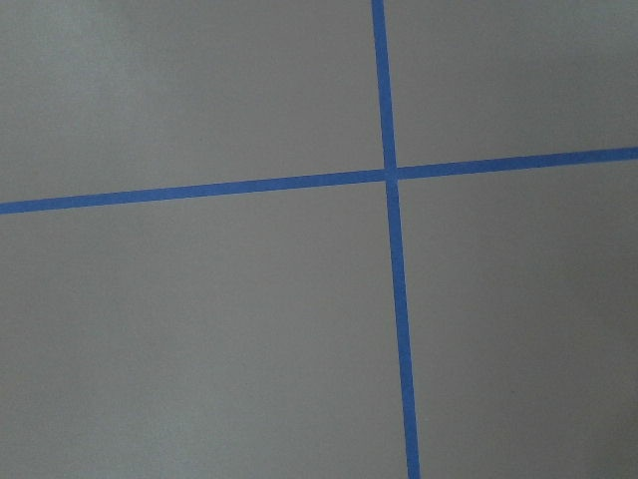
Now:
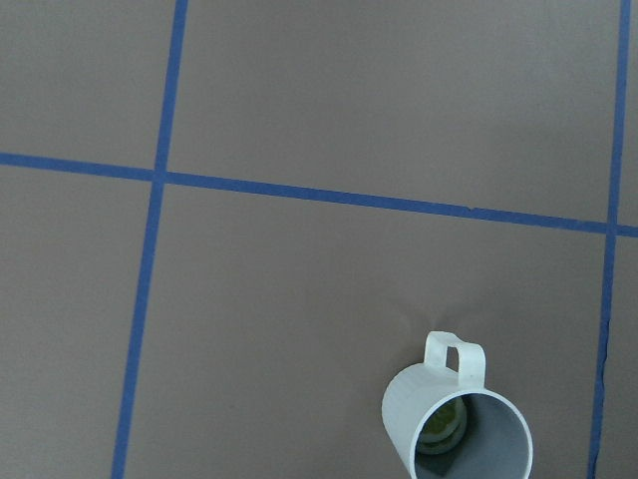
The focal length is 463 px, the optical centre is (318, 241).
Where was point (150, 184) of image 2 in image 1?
[383, 183]
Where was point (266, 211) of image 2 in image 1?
[506, 186]
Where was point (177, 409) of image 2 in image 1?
[457, 399]
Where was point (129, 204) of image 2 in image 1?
[368, 207]
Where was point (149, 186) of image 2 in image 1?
[383, 185]
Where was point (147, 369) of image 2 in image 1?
[419, 365]
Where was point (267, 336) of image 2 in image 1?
[534, 314]
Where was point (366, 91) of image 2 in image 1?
[588, 36]
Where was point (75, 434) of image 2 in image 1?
[364, 436]
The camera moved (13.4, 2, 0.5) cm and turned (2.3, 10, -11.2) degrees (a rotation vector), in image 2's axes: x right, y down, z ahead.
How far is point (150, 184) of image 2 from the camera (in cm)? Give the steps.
Match in image 1: (383, 183)
Lens distortion: small
Without the rotation = (383, 183) rotated by (-2.3, -10, 11.2) degrees = (310, 208)
Parallax in x = 310 − 150 = 160 px
Pixels from centre = 310 − 318 = -8 px
Depth = (focal length × move right − pixels from centre × move ahead) ÷ parallax = (463 × 13.4 − (-8) × 0.5) ÷ 160 = (6204.2 − (-4)) ÷ 160 = 6208.2 ÷ 160 = 38.8 cm
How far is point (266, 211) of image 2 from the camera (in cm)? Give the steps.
Match in image 1: (506, 186)
Lens distortion: small
Without the rotation = (506, 186) rotated by (-2.3, -10, 11.2) degrees = (422, 235)
Parallax in x = 422 − 266 = 156 px
Pixels from centre = 422 − 318 = 104 px
Depth = (focal length × move right − pixels from centre × move ahead) ÷ parallax = (463 × 13.4 − 104 × 0.5) ÷ 156 = (6204.2 − 52) ÷ 156 = 6152.2 ÷ 156 = 39.4 cm
